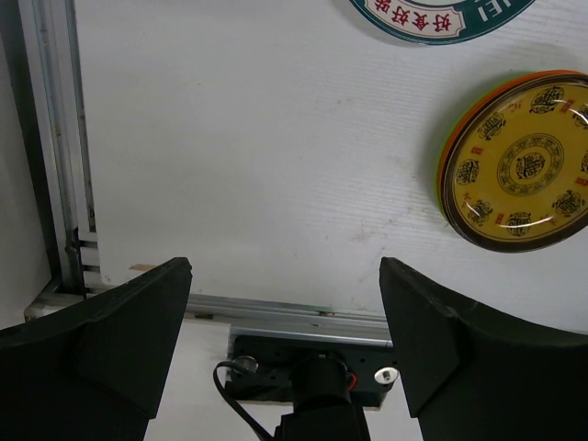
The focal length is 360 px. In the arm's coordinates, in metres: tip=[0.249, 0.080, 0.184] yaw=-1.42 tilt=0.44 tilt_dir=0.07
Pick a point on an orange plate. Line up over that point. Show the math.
Orange plate: at (448, 138)
Where the gripper would land: (281, 155)
Gap right in the image: about 0.144 m
Gap up in the image: about 0.014 m
Image right, in the arm's axes = (cos(yaw), sin(yaw)) = (cos(-1.42), sin(-1.42)) = (0.150, -0.989)
Image up, in the arm's axes = (-sin(yaw), cos(yaw)) = (0.989, 0.150)
Move = gap right * image right + gap up * image up = 0.144 * (0.150, -0.989) + 0.014 * (0.989, 0.150) = (0.035, -0.140) m
Target = tip + move = (0.249, 0.080) + (0.035, -0.140) = (0.284, -0.060) m
Length of the move = sqrt(0.035^2 + (-0.140)^2) = 0.144 m
Lined up before the move (within 0.02 m)? 0.144 >= 0.02, so no
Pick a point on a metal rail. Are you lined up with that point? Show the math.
Metal rail: at (55, 138)
Where the gripper would land: (281, 155)
Gap right in the image: about -0.204 m
Gap up in the image: about 0.012 m
Image right, in the arm's axes = (cos(yaw), sin(yaw)) = (cos(-1.42), sin(-1.42)) = (0.150, -0.989)
Image up, in the arm's axes = (-sin(yaw), cos(yaw)) = (0.989, 0.150)
Move = gap right * image right + gap up * image up = -0.204 * (0.150, -0.989) + 0.012 * (0.989, 0.150) = (-0.019, 0.204) m
Target = tip + move = (0.249, 0.080) + (-0.019, 0.204) = (0.230, 0.284) m
Length of the move = sqrt((-0.019)^2 + 0.204^2) = 0.205 m
Lined up (within 0.02 m)? 0.205 >= 0.02, so no
